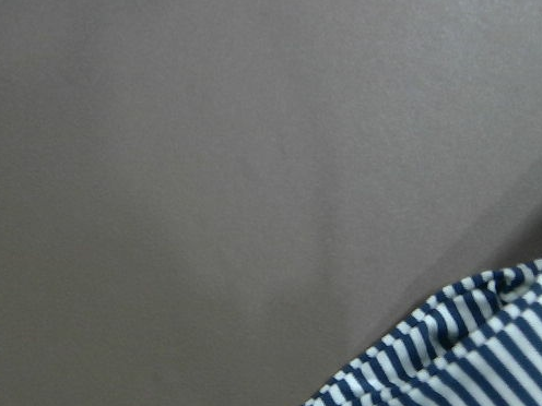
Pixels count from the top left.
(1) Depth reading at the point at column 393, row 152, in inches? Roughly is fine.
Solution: About 7 in.
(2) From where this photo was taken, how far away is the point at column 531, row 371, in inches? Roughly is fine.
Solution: About 6 in.
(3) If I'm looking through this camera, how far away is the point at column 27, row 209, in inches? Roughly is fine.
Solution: About 6 in.
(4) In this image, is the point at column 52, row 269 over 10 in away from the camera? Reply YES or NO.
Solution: NO.
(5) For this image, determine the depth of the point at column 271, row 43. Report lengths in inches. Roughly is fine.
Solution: About 7 in.
